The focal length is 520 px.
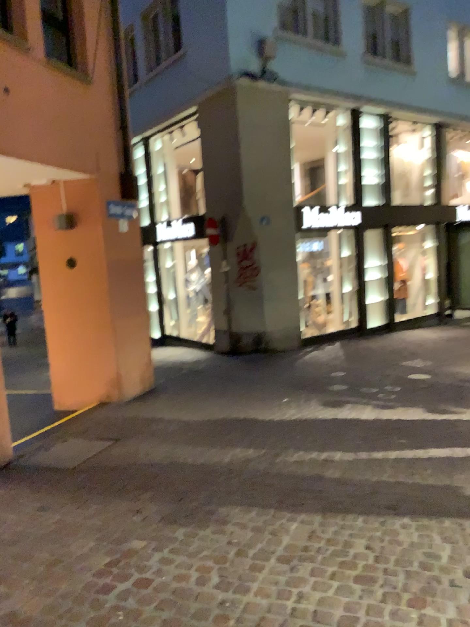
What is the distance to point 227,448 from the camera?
4.54 meters

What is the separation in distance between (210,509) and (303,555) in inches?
31.4

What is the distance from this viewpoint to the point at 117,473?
13.2ft

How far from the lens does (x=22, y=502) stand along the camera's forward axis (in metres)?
3.55

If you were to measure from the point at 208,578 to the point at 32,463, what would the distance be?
231 centimetres

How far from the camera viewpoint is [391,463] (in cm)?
403

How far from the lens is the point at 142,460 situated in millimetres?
4289

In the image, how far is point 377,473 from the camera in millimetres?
3852

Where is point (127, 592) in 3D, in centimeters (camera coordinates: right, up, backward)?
(-50, -134, -244)

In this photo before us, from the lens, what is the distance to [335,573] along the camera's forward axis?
8.41ft

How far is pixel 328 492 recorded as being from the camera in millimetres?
3541

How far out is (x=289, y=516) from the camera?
3.20 meters

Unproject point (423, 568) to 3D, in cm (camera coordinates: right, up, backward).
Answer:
(93, -129, -257)

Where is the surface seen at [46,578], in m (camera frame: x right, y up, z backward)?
(-0.93, -1.34, -2.59)
